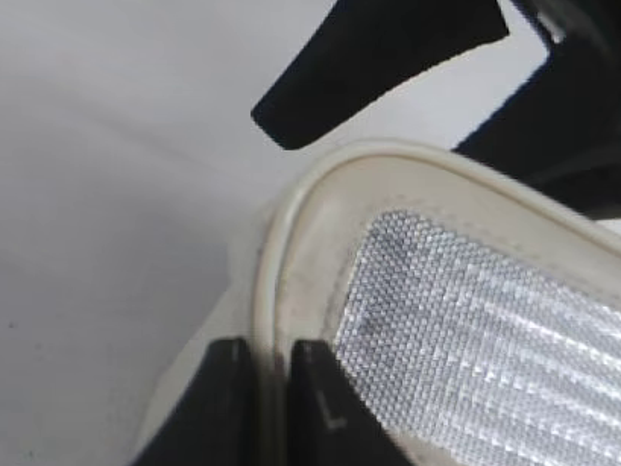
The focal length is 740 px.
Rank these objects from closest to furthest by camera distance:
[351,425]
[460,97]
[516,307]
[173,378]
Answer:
[351,425], [516,307], [173,378], [460,97]

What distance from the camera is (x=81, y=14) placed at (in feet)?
0.997

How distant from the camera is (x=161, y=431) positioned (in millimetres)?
89

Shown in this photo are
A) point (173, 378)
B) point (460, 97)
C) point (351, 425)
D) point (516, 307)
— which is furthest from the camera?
point (460, 97)

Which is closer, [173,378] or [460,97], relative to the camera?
[173,378]

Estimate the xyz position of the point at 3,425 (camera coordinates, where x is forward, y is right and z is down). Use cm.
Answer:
(24.3, -10.1, 6.3)

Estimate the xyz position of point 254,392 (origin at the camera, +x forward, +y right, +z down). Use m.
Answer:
(0.108, -0.008, 0.023)

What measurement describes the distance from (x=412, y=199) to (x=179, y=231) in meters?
0.141

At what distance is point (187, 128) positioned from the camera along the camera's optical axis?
0.301m

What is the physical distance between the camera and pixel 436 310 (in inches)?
6.58

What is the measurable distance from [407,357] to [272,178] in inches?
6.04

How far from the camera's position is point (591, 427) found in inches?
6.93

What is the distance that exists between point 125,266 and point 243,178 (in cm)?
6.1

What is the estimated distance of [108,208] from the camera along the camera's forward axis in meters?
0.278

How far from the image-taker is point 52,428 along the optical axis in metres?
0.247

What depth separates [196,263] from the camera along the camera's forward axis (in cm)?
28.2

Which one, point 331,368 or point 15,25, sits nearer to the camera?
point 331,368

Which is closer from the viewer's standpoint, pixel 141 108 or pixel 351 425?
pixel 351 425

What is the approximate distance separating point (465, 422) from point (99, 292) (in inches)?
5.90

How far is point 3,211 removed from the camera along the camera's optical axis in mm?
266

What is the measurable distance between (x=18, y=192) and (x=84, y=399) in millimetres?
80

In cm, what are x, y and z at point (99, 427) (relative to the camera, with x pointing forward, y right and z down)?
(25.1, -7.1, 6.5)

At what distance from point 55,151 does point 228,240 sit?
0.075 m
